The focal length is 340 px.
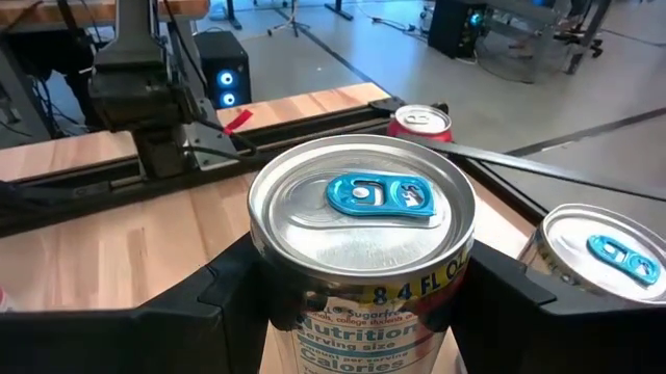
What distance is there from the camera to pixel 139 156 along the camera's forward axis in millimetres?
391

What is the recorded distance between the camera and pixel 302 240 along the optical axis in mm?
74

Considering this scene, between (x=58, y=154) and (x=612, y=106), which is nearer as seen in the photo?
(x=58, y=154)

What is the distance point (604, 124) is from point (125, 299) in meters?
2.86

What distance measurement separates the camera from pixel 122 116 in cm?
33.4

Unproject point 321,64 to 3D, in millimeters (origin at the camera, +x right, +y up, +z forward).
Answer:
(-86, 1033, 2917)

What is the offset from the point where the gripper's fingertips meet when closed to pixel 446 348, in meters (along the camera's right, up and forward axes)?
(0.072, -0.098, 0.129)

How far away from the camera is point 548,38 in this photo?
2605 mm

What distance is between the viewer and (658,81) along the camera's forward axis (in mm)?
2835

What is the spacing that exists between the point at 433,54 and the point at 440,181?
11.259ft

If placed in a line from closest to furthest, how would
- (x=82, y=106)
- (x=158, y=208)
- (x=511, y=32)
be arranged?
1. (x=158, y=208)
2. (x=82, y=106)
3. (x=511, y=32)

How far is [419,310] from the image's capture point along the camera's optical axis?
0.07 m

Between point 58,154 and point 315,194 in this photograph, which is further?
point 58,154

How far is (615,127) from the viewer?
2.25m

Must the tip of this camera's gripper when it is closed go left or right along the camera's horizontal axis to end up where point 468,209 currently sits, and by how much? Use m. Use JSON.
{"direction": "right", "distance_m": 0.022}

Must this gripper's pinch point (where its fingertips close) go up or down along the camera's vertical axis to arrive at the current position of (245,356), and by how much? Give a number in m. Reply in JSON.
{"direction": "down", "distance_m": 0.019}

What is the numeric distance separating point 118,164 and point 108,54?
0.505 ft

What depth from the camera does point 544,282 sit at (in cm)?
6.7

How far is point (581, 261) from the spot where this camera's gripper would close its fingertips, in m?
0.09

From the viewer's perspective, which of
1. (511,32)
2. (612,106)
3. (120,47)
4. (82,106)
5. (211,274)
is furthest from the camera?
(511,32)

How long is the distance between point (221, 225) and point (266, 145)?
15.0 centimetres

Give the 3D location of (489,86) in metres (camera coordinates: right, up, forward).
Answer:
(1.248, 0.768, 2.642)

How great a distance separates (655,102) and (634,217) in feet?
5.16

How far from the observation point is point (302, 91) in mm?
2504

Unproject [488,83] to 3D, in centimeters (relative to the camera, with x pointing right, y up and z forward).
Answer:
(126.4, 80.8, 269.3)

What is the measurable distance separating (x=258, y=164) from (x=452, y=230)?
39.5cm

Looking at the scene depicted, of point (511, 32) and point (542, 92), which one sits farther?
point (511, 32)
